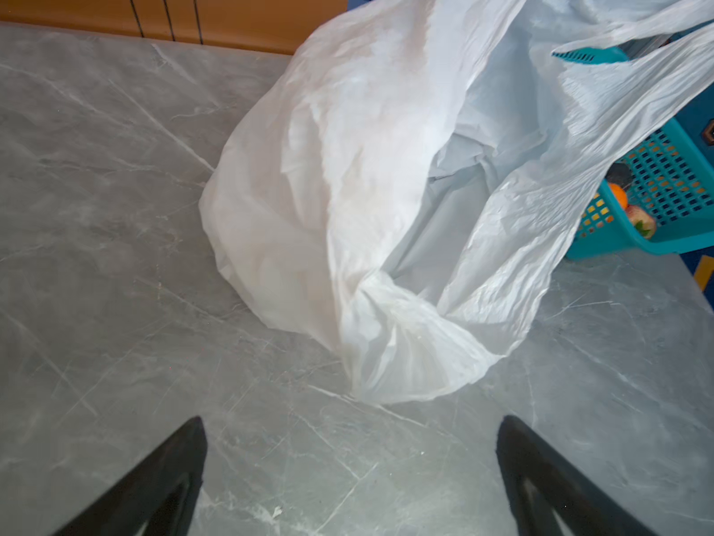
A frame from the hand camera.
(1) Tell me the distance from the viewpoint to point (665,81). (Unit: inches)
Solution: 8.6
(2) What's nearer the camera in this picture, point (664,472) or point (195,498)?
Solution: point (195,498)
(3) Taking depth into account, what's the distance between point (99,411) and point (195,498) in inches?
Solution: 8.7
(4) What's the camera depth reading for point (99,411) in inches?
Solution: 9.3
